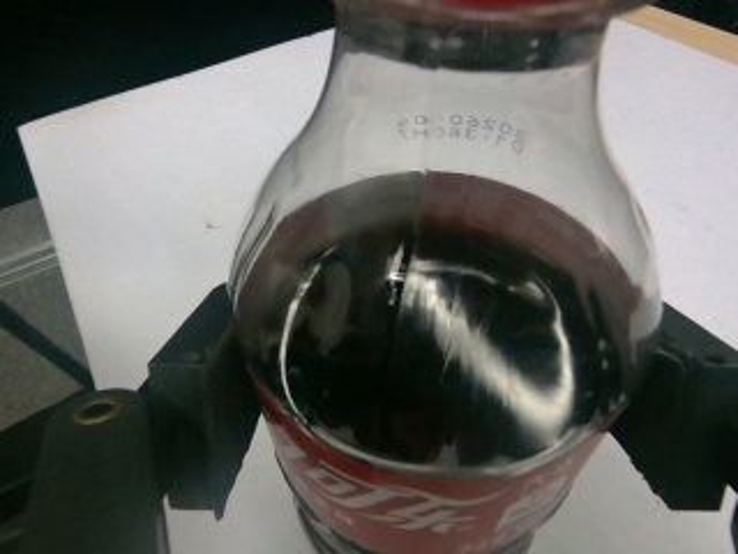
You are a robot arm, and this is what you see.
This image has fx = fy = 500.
depth at the cola bottle at x=443, y=347: 6.1 cm
far object the point at x=356, y=275 vs the point at x=47, y=308: The point at x=47, y=308
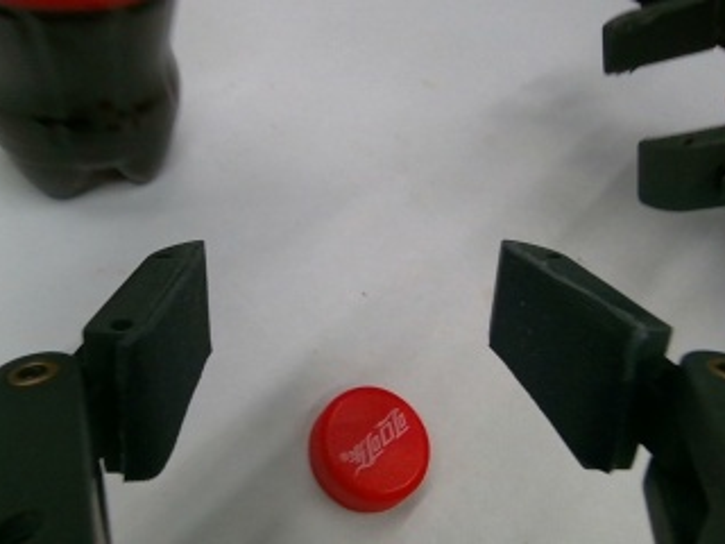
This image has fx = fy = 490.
depth at the point at x=71, y=264: 14.5 cm
far object the white worktop at x=384, y=171 vs the red bottle cap at x=368, y=447: The white worktop
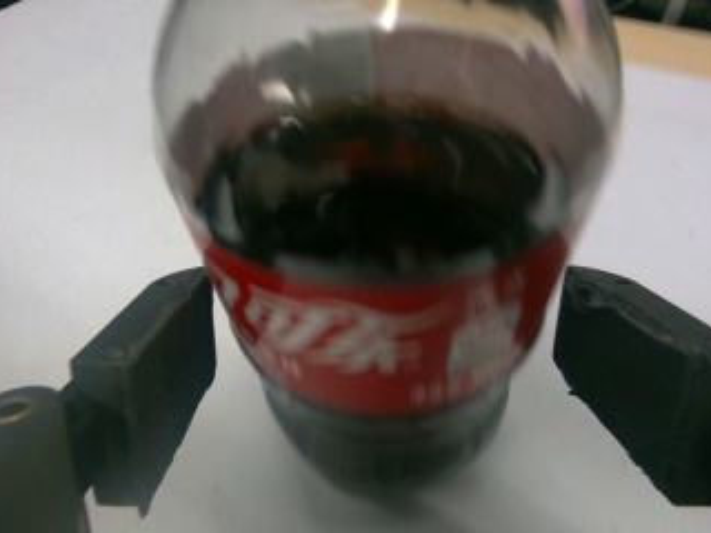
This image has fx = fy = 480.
depth at the bottle at x=383, y=334: 6.9 cm
far object the point at x=663, y=260 vs the point at x=132, y=78: The point at x=132, y=78
